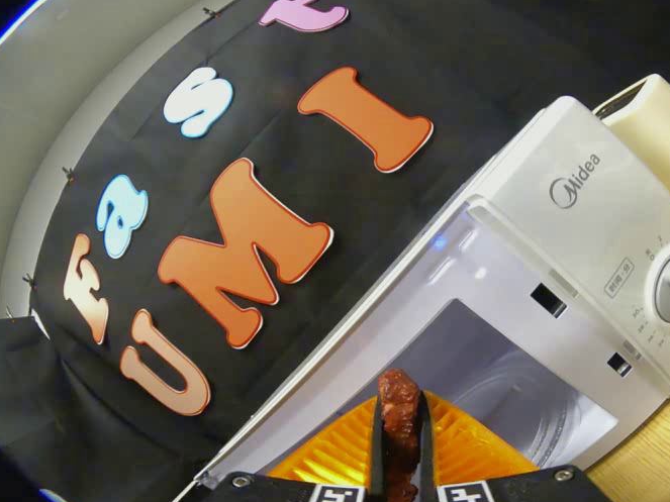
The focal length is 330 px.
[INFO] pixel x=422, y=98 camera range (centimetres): 63.9
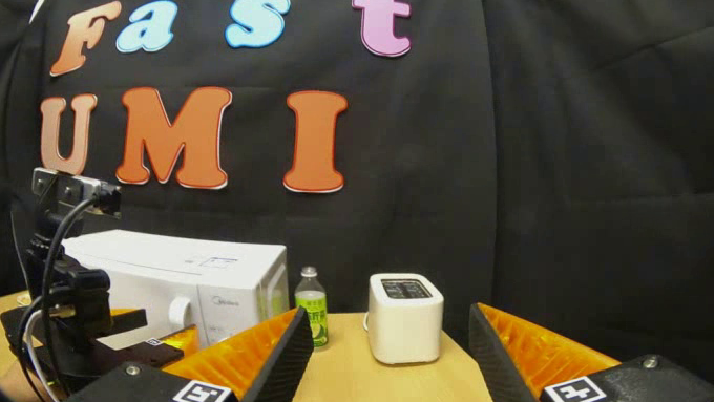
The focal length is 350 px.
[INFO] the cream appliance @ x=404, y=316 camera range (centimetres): 53.9
